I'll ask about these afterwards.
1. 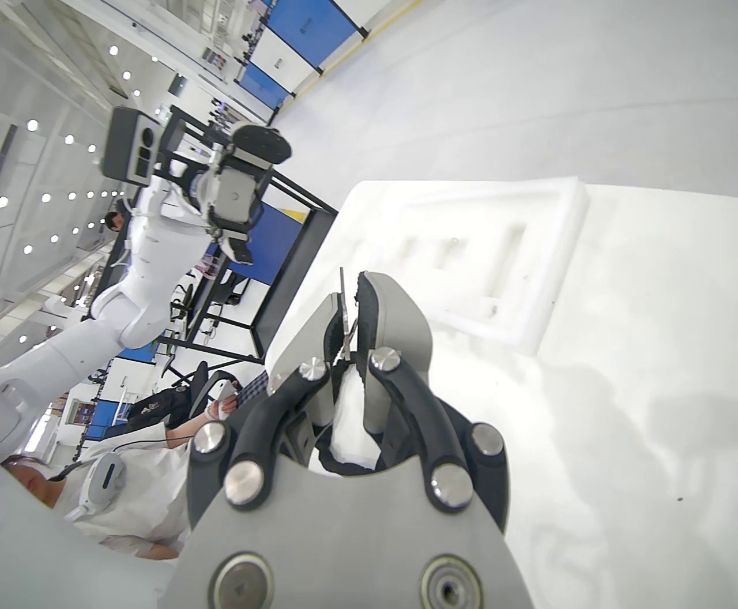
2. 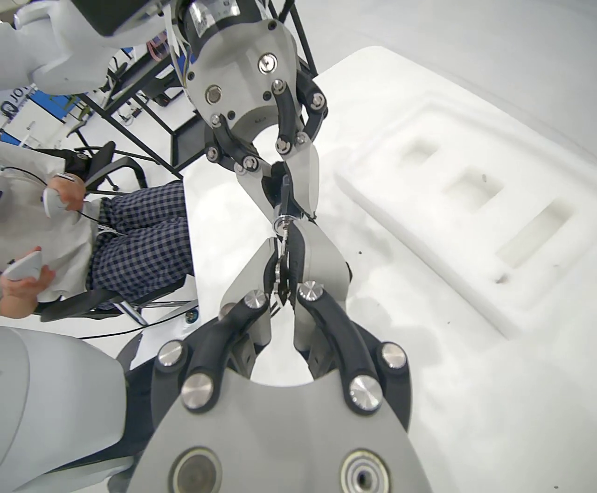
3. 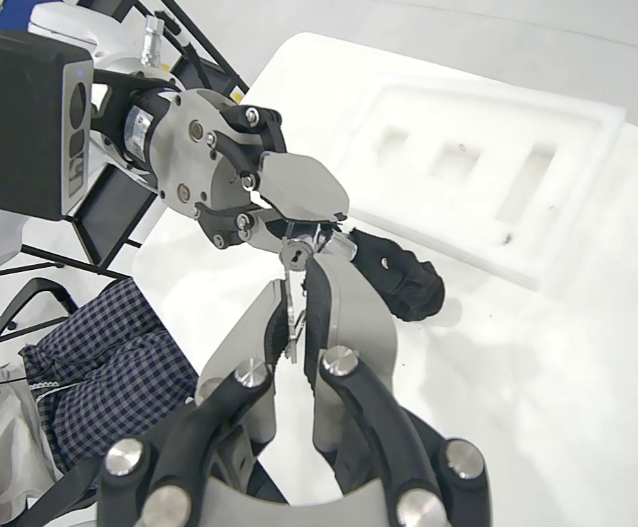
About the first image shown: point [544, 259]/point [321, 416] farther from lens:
Point [544, 259].
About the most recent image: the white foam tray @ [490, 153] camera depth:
0.40 m.
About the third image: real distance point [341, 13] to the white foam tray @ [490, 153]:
1.53 m.
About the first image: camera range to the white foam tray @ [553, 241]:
0.29 m.
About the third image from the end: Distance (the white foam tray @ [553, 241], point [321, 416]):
0.32 m.
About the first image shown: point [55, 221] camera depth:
4.59 m.
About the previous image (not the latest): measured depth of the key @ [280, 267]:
0.11 m.
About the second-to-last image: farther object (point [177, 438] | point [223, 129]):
Point [223, 129].
